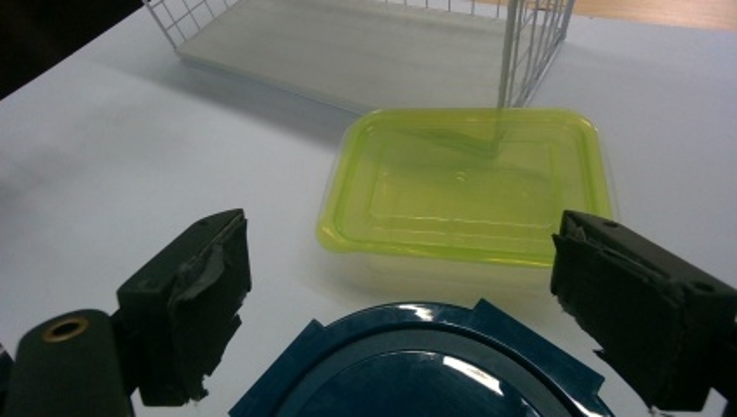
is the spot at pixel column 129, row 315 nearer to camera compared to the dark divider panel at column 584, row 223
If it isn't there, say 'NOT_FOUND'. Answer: NOT_FOUND
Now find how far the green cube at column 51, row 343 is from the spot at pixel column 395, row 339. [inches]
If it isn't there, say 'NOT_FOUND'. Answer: NOT_FOUND
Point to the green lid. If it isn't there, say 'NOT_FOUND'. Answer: column 470, row 186
